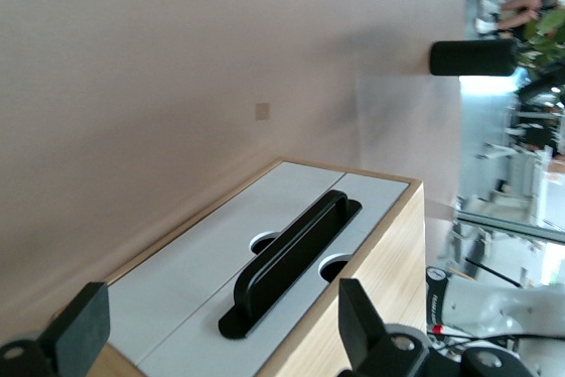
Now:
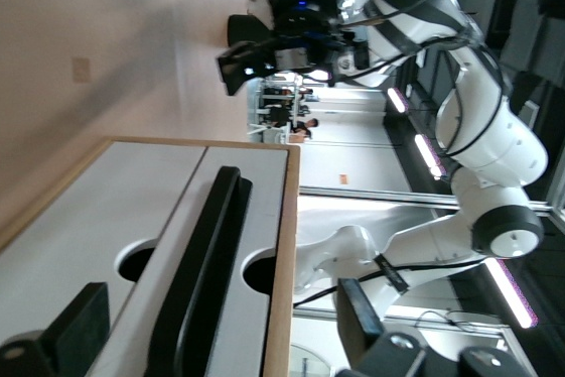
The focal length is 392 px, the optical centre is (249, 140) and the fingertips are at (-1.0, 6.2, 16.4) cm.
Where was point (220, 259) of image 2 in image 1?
[306, 253]
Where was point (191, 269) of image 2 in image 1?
[272, 250]
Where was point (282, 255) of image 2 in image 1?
[353, 261]
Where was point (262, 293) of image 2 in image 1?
[325, 281]
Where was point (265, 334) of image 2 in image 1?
[312, 303]
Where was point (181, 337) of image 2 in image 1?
[250, 284]
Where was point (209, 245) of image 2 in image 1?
[292, 239]
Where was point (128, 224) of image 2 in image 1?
[267, 220]
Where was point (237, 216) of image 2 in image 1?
[336, 227]
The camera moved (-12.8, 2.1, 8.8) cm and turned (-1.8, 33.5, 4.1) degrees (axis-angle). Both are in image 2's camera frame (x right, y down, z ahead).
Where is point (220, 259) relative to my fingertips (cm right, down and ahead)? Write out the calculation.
Match in image 1: (306, 253)
Lens distortion: small
With the camera's turn undone = (306, 253) rotated by (1.8, -33.5, -4.1) degrees = (74, 253)
Disparity in x = 74 − 220 = -146 px
Pixels from centre = 74 − 249 = -175 px
Depth = (focal length × move right − pixels from centre × move ahead) ÷ disparity = (392 × (-12.8) − (-175) × 8.8) ÷ (-146) = (-5017.6 − (-1540)) ÷ (-146) = -3477.6 ÷ (-146) = 23.8 cm
Right of the camera = (x − centre x) × depth ÷ focal length = (220 − 249) × 23.8 ÷ 392 = -1.8 cm
Down from the camera = (y − centre y) × depth ÷ focal length = (259 − 140) × 23.8 ÷ 392 = 7.2 cm
From the fingertips = (right, down, depth) − fingertips = (-1.8, 7.2, 23.8) − (-1.0, 6.2, 16.4) = (-0.8, 1.0, 7.4) cm
Is that point where the fingertips would close? no
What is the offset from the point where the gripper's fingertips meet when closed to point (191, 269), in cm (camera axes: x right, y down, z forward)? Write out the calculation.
Match in image 1: (272, 250)
Lens distortion: small
With the camera's turn undone = (272, 250) rotated by (1.8, -33.5, -4.1) degrees = (32, 259)
Disparity in x = 32 − 191 = -159 px
Pixels from centre = 32 − 249 = -217 px
Depth = (focal length × move right − pixels from centre × move ahead) ÷ disparity = (392 × (-12.8) − (-217) × 8.8) ÷ (-159) = (-5017.6 − (-1909.6)) ÷ (-159) = -3108 ÷ (-159) = 19.5 cm
Right of the camera = (x − centre x) × depth ÷ focal length = (191 − 249) × 19.5 ÷ 392 = -2.9 cm
Down from the camera = (y − centre y) × depth ÷ focal length = (269 − 140) × 19.5 ÷ 392 = 6.4 cm
From the fingertips = (right, down, depth) − fingertips = (-2.9, 6.4, 19.5) − (-1.0, 6.2, 16.4) = (-1.9, 0.2, 3.1) cm
Is that point where the fingertips would close? no
